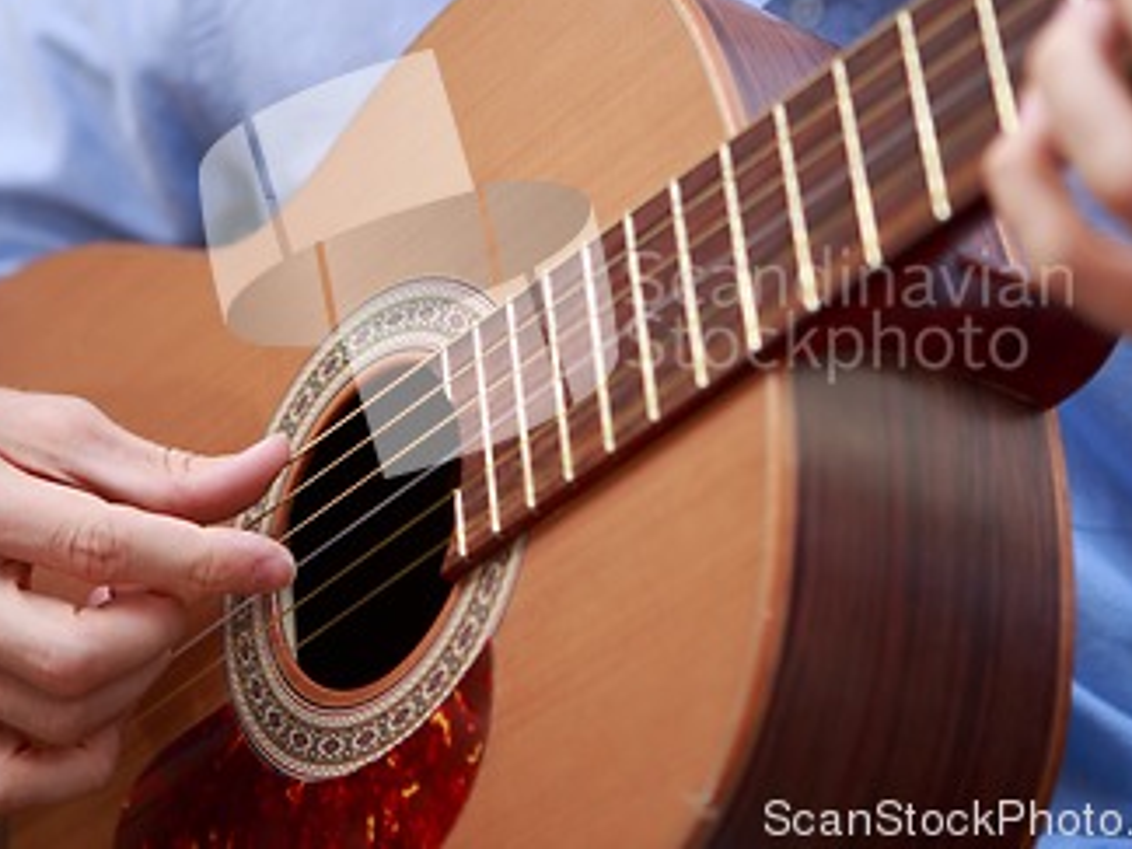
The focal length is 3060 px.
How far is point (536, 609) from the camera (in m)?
0.802
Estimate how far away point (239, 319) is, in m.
0.968
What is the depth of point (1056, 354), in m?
0.785
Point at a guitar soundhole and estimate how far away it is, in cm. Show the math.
Position in the image: (372, 529)
Opposite edges: (340, 690), (403, 365)
Size in pixels = sqrt((403 - 340)^2 + (690 - 365)^2) = 331 px
True size ≈ 9.5 cm
Depth = focal length * true size / size in pixels = 3060 * 9.5 / 331 = 87.8 cm
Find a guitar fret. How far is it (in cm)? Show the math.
Position in the image: (738, 253)
Opposite edges: (724, 144), (756, 351)
Size in pixels = sqrt((756 - 724)^2 + (351 - 144)^2) = 209 px
True size ≈ 5.2 cm
Depth = focal length * true size / size in pixels = 3060 * 5.2 / 209 = 76.1 cm
